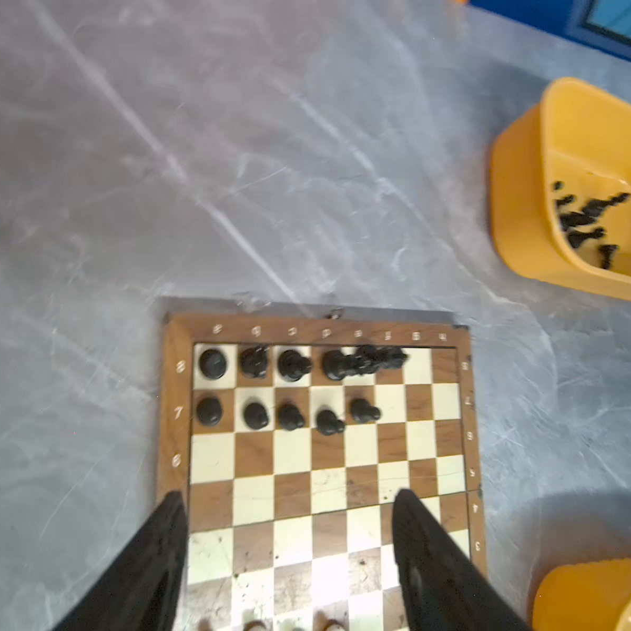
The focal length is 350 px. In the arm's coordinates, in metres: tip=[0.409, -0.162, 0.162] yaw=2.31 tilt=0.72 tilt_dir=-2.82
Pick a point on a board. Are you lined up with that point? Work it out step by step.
Board: pixel (175, 432)
Going straight down, the gripper lands at: (215, 437)
Error right in the picture ~ -0.024 m
Error up in the picture ~ 0.005 m
Picture right, in the arm's axes = (cos(yaw), sin(yaw)) = (cos(2.31), sin(2.31)) = (-0.674, 0.739)
Picture up, in the arm's axes = (-sin(yaw), cos(yaw)) = (-0.739, -0.674)
Move = error right * picture right + error up * picture up = -0.024 * (-0.674, 0.739) + 0.005 * (-0.739, -0.674) = (0.012, -0.021) m
Goal = tip + move = (0.409, -0.162) + (0.012, -0.021) = (0.421, -0.183) m
Length of the move = sqrt(0.012**2 + (-0.021)**2) = 0.024 m
Lined up (within 0.02 m)? 0.024 >= 0.02, so no
